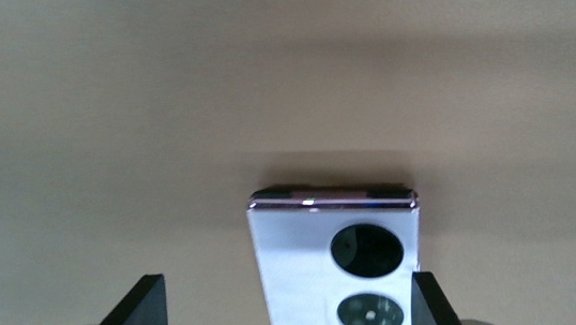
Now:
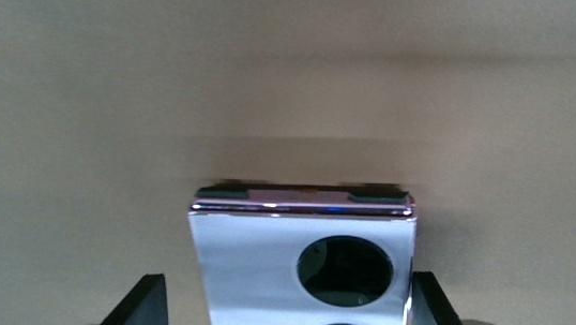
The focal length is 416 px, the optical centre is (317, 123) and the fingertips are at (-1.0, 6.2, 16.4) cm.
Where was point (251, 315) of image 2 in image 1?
[295, 288]
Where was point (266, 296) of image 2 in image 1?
[307, 273]
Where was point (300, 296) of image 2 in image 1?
[333, 272]
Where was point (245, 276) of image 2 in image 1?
[291, 257]
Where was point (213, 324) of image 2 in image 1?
[267, 296]
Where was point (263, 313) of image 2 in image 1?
[305, 286]
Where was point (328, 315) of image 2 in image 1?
[355, 286]
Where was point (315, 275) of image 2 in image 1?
[344, 254]
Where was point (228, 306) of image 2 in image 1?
[278, 281]
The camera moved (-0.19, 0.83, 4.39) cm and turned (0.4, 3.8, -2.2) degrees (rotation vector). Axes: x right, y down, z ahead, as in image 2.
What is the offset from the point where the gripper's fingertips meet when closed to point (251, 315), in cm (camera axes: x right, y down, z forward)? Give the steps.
Same point in image 1: (295, 288)
Lens distortion: small
Corrected for the turn = (295, 288) rotated by (-0.4, -3.8, 2.2) degrees = (261, 291)
Parallax in y = 291 − 315 = -24 px
Pixels from centre = 291 − 123 = 168 px
Depth = (focal length × move down − pixels from centre × move ahead) ÷ parallax = (416 × 0.83 − 168 × 4.39) ÷ (-24) = (345.28 − 737.52) ÷ (-24) = -392.24 ÷ (-24) = 16.3 cm
Right of the camera = (x − centre x) × depth ÷ focal length = (251 − 317) × 16.3 ÷ 416 = -2.6 cm
Down from the camera = (y − centre y) × depth ÷ focal length = (315 − 123) × 16.3 ÷ 416 = 7.5 cm
Offset = (right, down, depth) − fingertips = (-2.6, 7.5, 16.3) − (-1.0, 6.2, 16.4) = (-1.6, 1.3, -0.1) cm
Between the fingers? maybe
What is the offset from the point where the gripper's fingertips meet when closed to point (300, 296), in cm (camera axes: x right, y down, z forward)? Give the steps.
Same point in image 1: (333, 272)
Lens distortion: small
Corrected for the turn = (333, 272) rotated by (-0.4, -3.8, 2.2) degrees = (300, 275)
Parallax in y = 275 − 296 = -21 px
Pixels from centre = 275 − 123 = 152 px
Depth = (focal length × move down − pixels from centre × move ahead) ÷ parallax = (416 × 0.83 − 152 × 4.39) ÷ (-21) = (345.28 − 667.28) ÷ (-21) = -322 ÷ (-21) = 15.3 cm
Right of the camera = (x − centre x) × depth ÷ focal length = (300 − 317) × 15.3 ÷ 416 = -0.6 cm
Down from the camera = (y − centre y) × depth ÷ focal length = (296 − 123) × 15.3 ÷ 416 = 6.4 cm
Offset = (right, down, depth) − fingertips = (-0.6, 6.4, 15.3) − (-1.0, 6.2, 16.4) = (0.4, 0.2, -1.1) cm
Between the fingers? yes
